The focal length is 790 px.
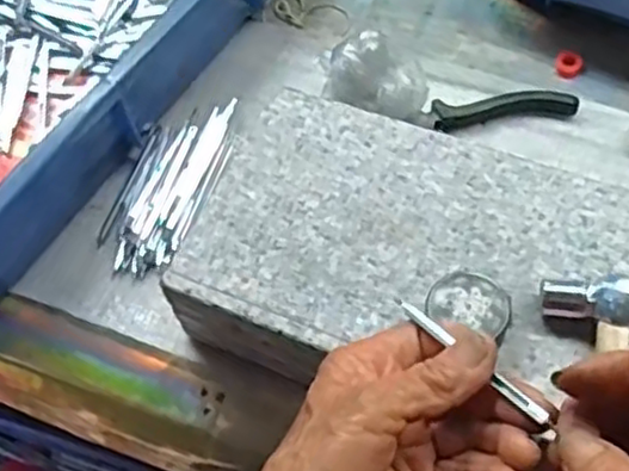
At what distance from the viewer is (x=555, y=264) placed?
39.3 cm

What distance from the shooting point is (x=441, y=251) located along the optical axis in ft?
1.315

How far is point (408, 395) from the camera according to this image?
0.278m

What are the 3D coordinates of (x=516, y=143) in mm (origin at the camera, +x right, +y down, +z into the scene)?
(133, -61, 522)

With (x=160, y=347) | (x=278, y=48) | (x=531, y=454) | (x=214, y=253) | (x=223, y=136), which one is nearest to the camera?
(x=531, y=454)

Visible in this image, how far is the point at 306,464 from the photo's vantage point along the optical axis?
26.5 centimetres

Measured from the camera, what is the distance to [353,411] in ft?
0.886

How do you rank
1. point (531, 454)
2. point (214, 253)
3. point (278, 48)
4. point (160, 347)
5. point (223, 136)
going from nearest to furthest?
point (531, 454) < point (214, 253) < point (160, 347) < point (223, 136) < point (278, 48)

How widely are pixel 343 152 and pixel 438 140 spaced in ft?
0.174

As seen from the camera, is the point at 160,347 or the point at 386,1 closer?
the point at 160,347

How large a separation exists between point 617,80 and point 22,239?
406mm

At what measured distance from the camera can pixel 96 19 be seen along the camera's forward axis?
1.911 ft

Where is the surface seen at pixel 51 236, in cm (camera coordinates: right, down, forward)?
(-16.9, 0.1, 50.9)

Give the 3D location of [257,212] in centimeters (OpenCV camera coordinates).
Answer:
(-3.1, -1.2, 42.4)

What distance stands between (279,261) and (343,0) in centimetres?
28.5

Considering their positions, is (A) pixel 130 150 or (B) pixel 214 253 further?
(A) pixel 130 150

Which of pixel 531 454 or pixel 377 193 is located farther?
pixel 377 193

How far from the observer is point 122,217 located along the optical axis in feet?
1.689

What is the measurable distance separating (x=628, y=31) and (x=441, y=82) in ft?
0.484

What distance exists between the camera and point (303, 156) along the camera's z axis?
1.435ft

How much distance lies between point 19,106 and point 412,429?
40.3 centimetres

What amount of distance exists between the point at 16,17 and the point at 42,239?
0.208m

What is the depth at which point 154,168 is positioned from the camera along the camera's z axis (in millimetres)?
523
